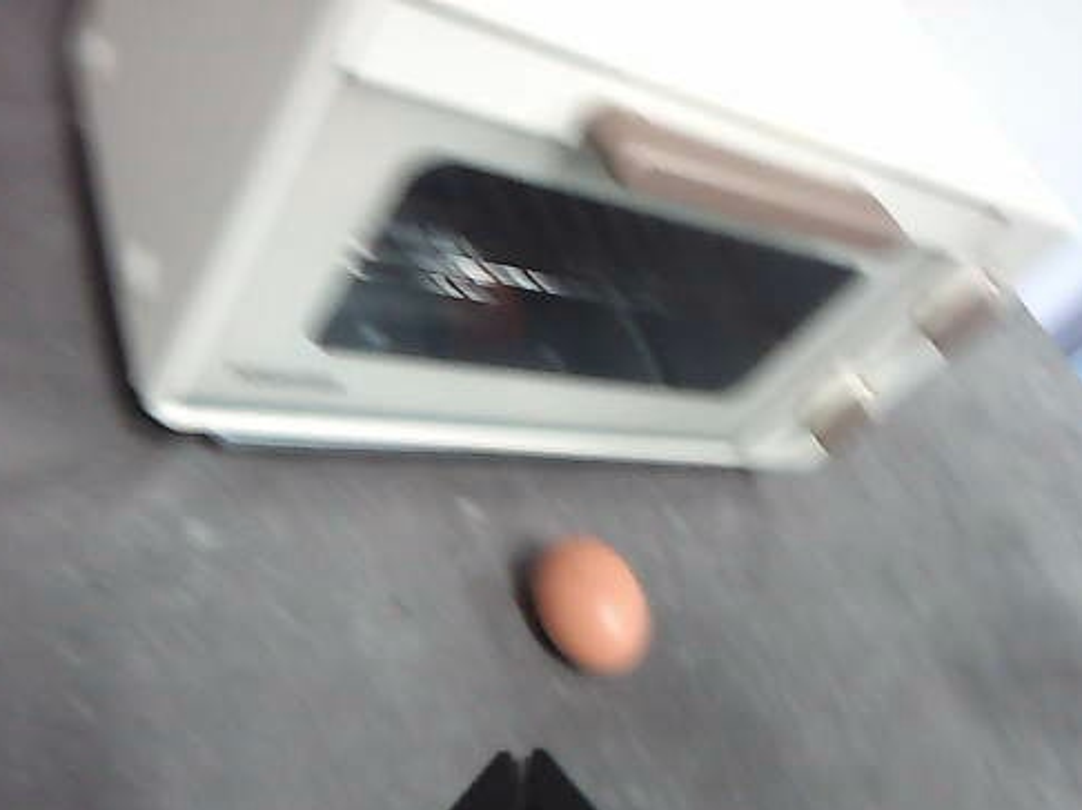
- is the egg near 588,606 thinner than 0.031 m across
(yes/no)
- no
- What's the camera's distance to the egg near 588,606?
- The camera is 411 mm from the egg near 588,606.
